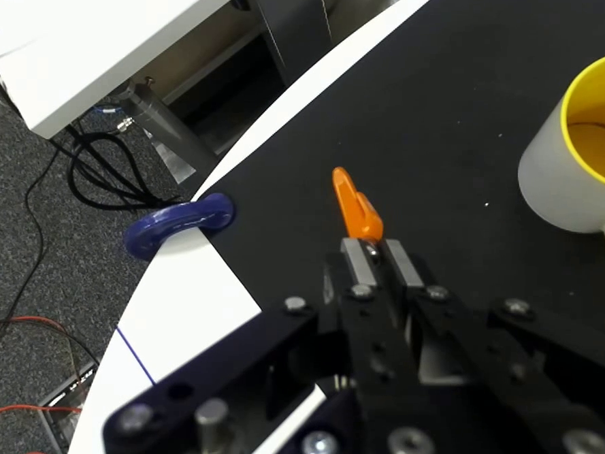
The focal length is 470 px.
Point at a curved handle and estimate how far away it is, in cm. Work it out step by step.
Pixel: (207, 214)
Endpoints: (125, 247), (230, 201)
Apparent size = √((230 − 125)² + (247 − 201)²) = 115 px
Actual size ≈ 9.5 cm
Depth = focal length × actual size ÷ apparent size = 470 × 9.5 ÷ 115 = 38.8 cm
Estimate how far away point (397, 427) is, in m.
0.075
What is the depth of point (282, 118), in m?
0.397
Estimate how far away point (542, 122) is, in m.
0.345
